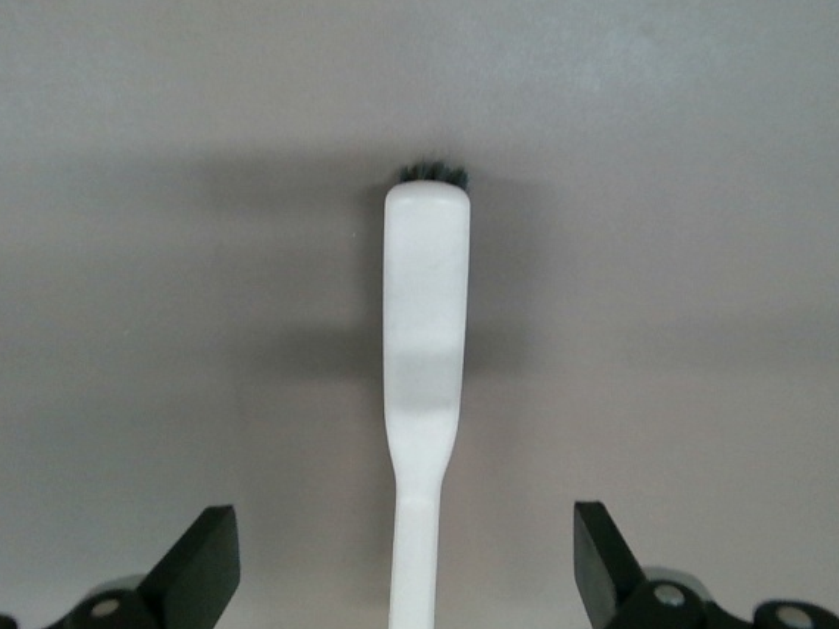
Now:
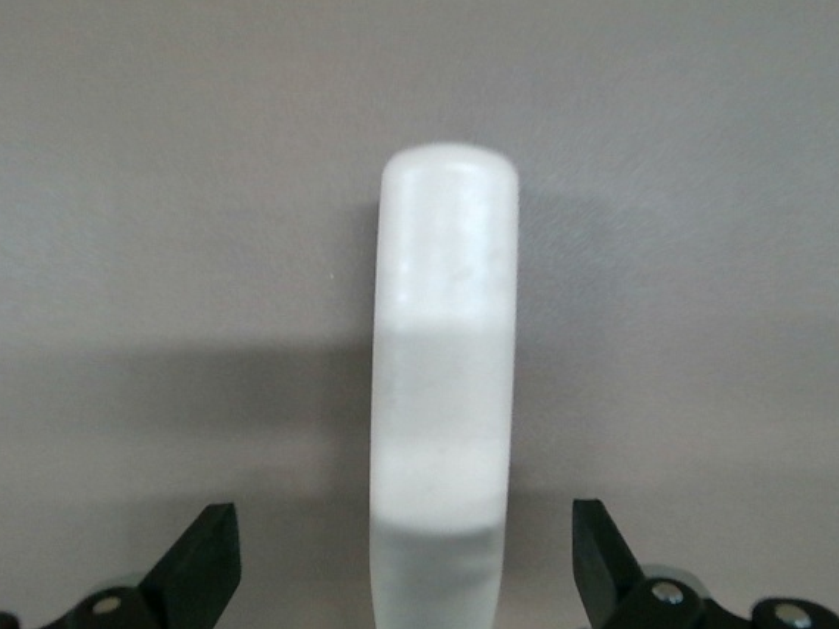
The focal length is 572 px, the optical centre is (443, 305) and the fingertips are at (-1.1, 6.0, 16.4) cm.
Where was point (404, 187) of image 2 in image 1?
[399, 216]
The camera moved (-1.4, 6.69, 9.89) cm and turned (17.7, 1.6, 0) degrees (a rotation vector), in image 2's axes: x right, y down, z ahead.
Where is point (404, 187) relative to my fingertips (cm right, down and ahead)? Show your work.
Match in image 1: (399, 216)
Lens distortion: small
Without the rotation = (399, 216) rotated by (-17.7, -1.6, 0) degrees = (383, 394)
Disparity in y = 394 − 187 = 207 px
Pixels from centre = 394 − 305 = 89 px
Depth = (focal length × move down − pixels from centre × move ahead) ÷ disparity = (572 × 6.69 − 89 × 9.89) ÷ 207 = (3826.68 − 880.21) ÷ 207 = 2946.47 ÷ 207 = 14.2 cm
Right of the camera = (x − centre x) × depth ÷ focal length = (404 − 443) × 14.2 ÷ 572 = -1.0 cm
Down from the camera = (y − centre y) × depth ÷ focal length = (187 − 305) × 14.2 ÷ 572 = -2.9 cm
Offset = (right, down, depth) − fingertips = (-1.0, -2.9, 14.2) − (-1.1, 6.0, 16.4) = (0.1, -8.9, -2.2) cm
Is that point where the fingertips would close? no
